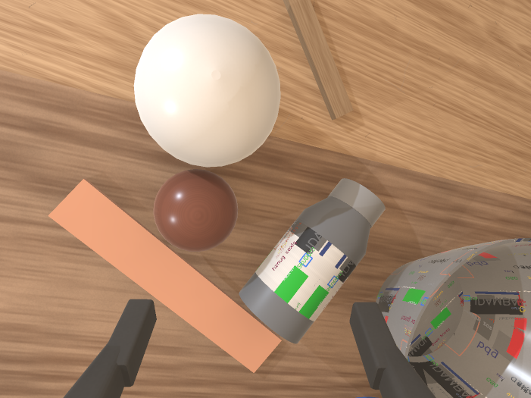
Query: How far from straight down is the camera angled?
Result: About 14 deg.
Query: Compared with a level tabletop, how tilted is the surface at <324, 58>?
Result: About 0 deg.
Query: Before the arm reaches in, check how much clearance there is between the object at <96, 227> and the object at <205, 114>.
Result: About 4.5 cm.
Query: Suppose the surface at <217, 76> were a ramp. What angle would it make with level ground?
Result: About 2 deg.
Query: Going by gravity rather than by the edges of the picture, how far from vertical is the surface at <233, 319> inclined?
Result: About 90 deg.
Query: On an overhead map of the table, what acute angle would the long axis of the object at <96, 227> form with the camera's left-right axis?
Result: About 43 deg.
